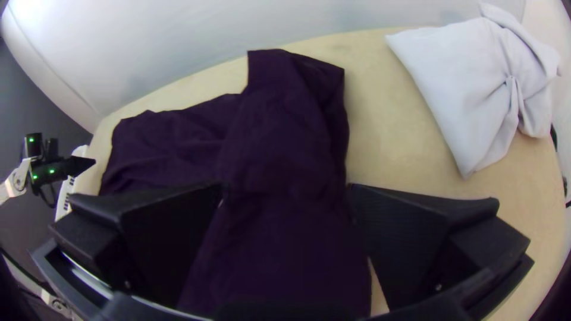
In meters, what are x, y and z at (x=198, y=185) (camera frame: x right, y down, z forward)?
(-0.039, 0.022, 0.084)

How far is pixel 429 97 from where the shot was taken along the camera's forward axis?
165 mm

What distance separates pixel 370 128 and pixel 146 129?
33.5 centimetres

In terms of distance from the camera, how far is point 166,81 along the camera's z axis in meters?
0.581

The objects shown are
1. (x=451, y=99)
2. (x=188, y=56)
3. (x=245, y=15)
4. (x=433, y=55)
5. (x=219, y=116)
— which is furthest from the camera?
(x=188, y=56)

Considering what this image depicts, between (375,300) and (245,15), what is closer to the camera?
(375,300)

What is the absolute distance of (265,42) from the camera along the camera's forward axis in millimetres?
456

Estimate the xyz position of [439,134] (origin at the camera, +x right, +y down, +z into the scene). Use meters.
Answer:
(0.156, -0.002, 0.165)

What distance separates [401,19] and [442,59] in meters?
0.278

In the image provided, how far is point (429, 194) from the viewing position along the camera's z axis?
0.144 m

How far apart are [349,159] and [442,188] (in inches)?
3.79

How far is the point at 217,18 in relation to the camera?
1.312 ft

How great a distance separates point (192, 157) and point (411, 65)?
28.1 cm

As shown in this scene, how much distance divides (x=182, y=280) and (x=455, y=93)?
241mm

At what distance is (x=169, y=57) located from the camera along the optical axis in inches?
19.52

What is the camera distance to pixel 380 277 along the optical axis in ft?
0.220

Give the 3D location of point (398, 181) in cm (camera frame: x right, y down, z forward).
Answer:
(10.2, 4.0, 16.1)

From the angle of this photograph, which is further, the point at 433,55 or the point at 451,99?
the point at 433,55

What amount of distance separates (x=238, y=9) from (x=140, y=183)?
39.4 centimetres

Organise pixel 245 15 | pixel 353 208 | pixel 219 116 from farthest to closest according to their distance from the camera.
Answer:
pixel 245 15 → pixel 219 116 → pixel 353 208

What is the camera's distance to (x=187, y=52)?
1.582ft

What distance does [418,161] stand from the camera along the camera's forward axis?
0.162 m

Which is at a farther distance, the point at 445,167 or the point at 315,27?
the point at 315,27
